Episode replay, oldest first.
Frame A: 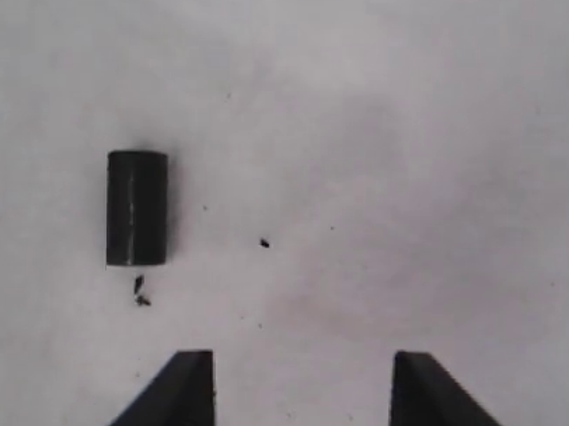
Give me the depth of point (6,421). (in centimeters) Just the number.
25.1

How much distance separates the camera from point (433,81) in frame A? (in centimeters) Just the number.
29.3

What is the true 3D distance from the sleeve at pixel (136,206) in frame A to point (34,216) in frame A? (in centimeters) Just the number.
6.0

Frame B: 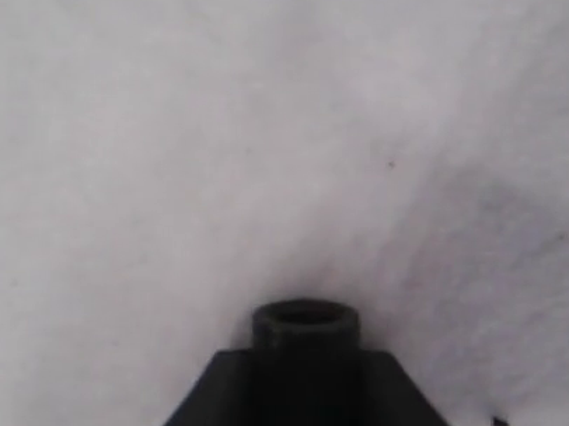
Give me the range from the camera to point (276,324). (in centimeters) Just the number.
10.9

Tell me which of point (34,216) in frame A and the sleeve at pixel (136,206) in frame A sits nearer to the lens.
sleeve at pixel (136,206) in frame A

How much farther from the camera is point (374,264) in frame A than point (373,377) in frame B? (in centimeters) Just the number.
17.2

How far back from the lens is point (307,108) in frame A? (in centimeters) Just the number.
28.5

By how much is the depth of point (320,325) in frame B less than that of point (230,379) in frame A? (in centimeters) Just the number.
15.3

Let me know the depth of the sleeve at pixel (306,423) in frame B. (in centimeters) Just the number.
10.6

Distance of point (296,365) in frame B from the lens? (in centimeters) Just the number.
10.6

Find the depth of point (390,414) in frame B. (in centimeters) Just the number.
9.2

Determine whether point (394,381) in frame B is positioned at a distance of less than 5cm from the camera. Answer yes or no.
No

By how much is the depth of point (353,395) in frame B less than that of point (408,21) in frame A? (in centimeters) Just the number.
18.8

